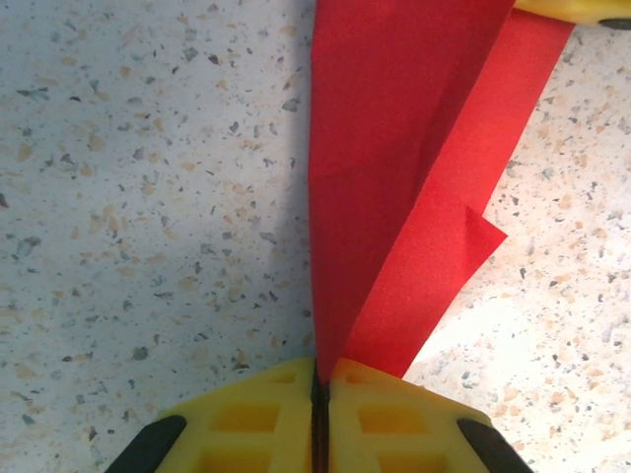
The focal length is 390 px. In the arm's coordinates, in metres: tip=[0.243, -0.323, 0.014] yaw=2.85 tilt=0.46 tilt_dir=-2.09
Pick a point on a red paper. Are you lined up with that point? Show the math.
Red paper: pixel (397, 246)
Going straight down, the gripper lands at: (319, 371)
Offset right in the image ≈ 0.019 m
Offset up in the image ≈ 0.032 m
Image right, in the arm's axes = (cos(yaw), sin(yaw)) = (cos(2.85), sin(2.85)) = (-0.958, 0.287)
Image up, in the arm's axes = (-sin(yaw), cos(yaw)) = (-0.287, -0.958)
Move = offset right · image right + offset up · image up = 0.019 · (-0.958, 0.287) + 0.032 · (-0.287, -0.958) = (-0.027, -0.025) m
Goal = tip + move = (0.243, -0.323) + (-0.027, -0.025) = (0.216, -0.348) m
Distance to move = √((-0.027)² + (-0.025)²) = 0.037 m
Lined up (within 0.02 m)? 0.037 ≥ 0.02, so no
